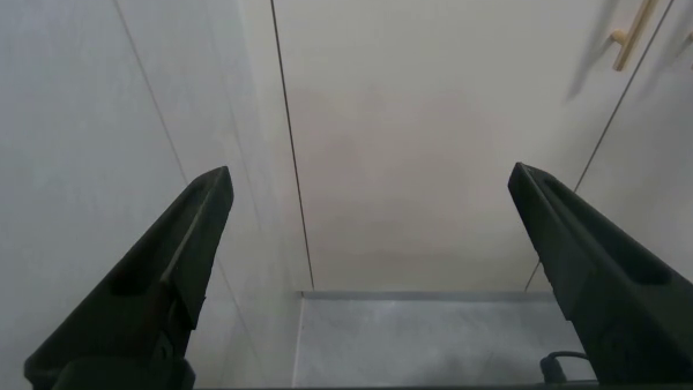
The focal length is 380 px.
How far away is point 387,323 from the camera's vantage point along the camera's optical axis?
747 mm

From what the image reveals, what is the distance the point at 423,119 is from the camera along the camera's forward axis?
45.5cm

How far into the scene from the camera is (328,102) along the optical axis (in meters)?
0.44

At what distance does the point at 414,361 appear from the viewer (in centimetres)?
70.0

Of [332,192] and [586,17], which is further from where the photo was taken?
[332,192]

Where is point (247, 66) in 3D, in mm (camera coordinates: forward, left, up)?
(386, 102, 133)

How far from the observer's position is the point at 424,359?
70.3 centimetres

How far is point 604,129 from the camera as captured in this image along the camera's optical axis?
459 millimetres

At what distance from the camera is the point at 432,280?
2.250 ft

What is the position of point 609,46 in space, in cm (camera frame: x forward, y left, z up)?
(39.3, -27.9, 15.8)

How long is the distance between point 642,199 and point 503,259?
218 millimetres

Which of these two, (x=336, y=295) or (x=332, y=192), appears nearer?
(x=332, y=192)

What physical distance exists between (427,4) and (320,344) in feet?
1.98

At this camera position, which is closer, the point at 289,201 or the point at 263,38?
the point at 263,38

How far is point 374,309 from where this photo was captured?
0.77 m

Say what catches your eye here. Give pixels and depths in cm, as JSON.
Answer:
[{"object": "floor", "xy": [416, 340], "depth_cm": 72.6}]

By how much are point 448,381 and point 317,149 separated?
0.51 metres

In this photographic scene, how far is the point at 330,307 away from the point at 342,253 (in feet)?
0.62
